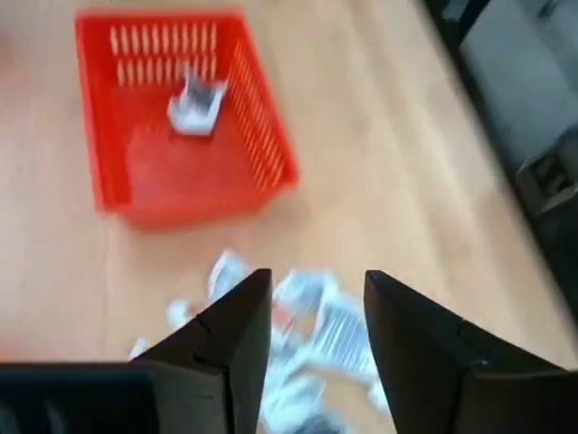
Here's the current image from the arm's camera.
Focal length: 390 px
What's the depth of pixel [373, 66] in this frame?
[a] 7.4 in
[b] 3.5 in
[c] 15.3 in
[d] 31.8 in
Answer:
c
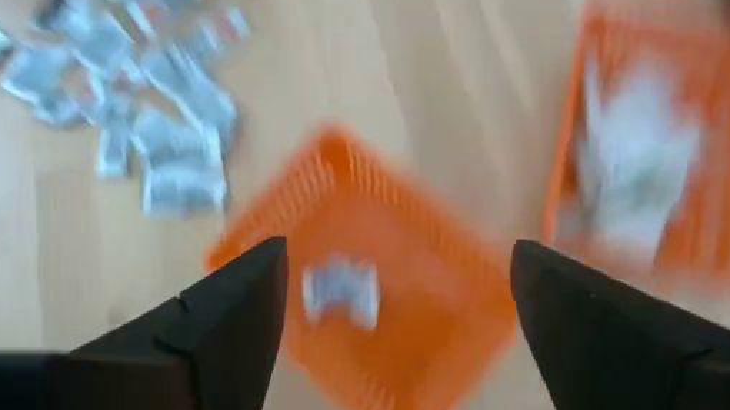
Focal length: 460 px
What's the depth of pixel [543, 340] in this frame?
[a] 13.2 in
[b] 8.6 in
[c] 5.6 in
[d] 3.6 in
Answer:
d
